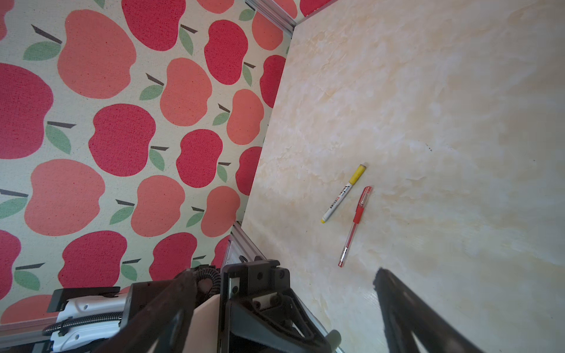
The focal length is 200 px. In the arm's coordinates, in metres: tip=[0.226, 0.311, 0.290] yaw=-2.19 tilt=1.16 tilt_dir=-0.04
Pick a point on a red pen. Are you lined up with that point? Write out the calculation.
Red pen: pixel (367, 189)
Where the gripper would land if it went straight down: (453, 265)
Gap right in the picture ≈ -0.091 m
Gap up in the picture ≈ 0.117 m
Picture right, in the arm's axes = (cos(yaw), sin(yaw)) = (cos(-2.19), sin(-2.19)) = (-0.580, -0.814)
Picture up, in the arm's axes = (-sin(yaw), cos(yaw)) = (0.814, -0.580)
Move = gap right × picture right + gap up × picture up = -0.091 × (-0.580, -0.814) + 0.117 × (0.814, -0.580) = (0.148, 0.006) m
Goal = tip + move = (0.226, 0.311) + (0.148, 0.006) = (0.374, 0.317) m
Distance to move = √(0.148² + 0.006²) = 0.148 m
Lined up (within 0.02 m)? 0.148 ≥ 0.02, so no
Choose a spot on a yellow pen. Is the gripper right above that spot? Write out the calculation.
Yellow pen: pixel (362, 168)
Where the gripper would land if it went straight down: (453, 265)
Gap right in the picture ≈ -0.094 m
Gap up in the picture ≈ 0.156 m
Picture right, in the arm's axes = (cos(yaw), sin(yaw)) = (cos(-2.19), sin(-2.19)) = (-0.580, -0.814)
Picture up, in the arm's axes = (-sin(yaw), cos(yaw)) = (0.814, -0.580)
Move = gap right × picture right + gap up × picture up = -0.094 × (-0.580, -0.814) + 0.156 × (0.814, -0.580) = (0.182, -0.014) m
Goal = tip + move = (0.226, 0.311) + (0.182, -0.014) = (0.408, 0.297) m
Distance to move = √(0.182² + (-0.014)²) = 0.183 m
Lined up (within 0.02 m)? 0.183 ≥ 0.02, so no
